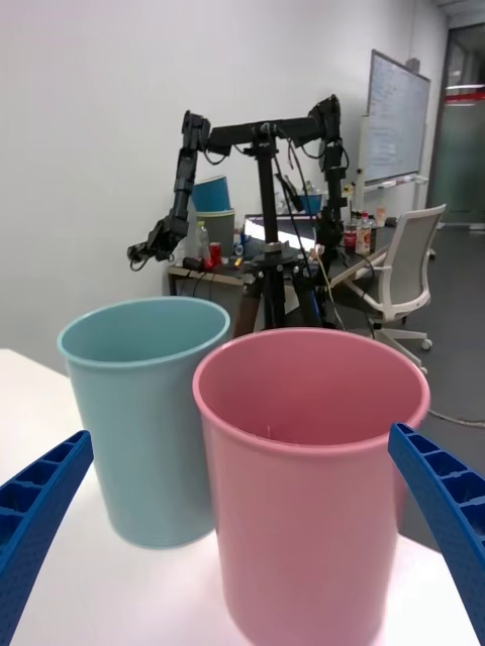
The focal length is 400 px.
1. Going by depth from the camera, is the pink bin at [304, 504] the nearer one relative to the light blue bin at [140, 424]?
Yes.
